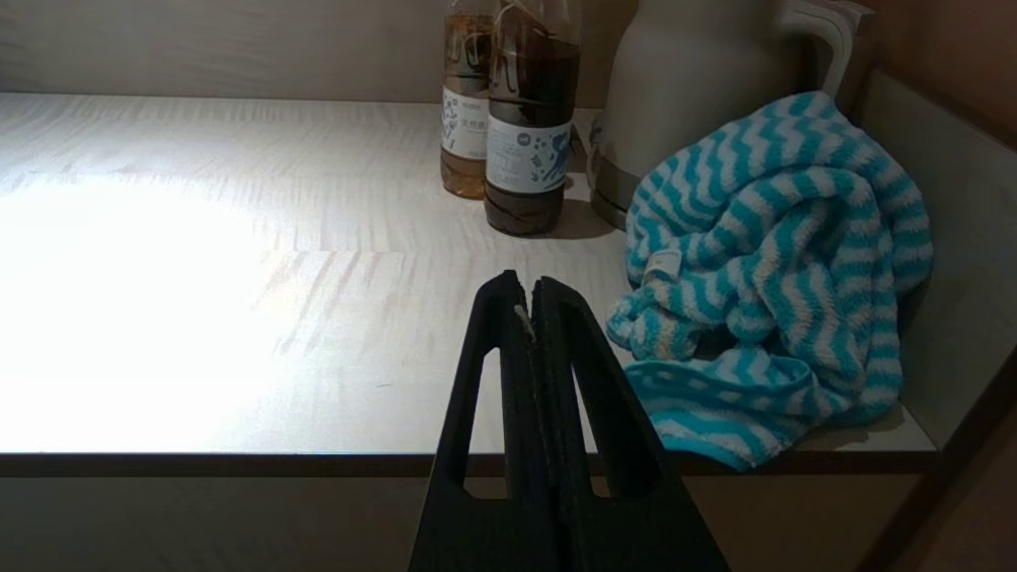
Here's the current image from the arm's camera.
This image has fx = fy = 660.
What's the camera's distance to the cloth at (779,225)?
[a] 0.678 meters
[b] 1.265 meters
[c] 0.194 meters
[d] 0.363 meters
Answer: [d] 0.363 meters
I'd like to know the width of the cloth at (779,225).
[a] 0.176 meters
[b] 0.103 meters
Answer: [a] 0.176 meters
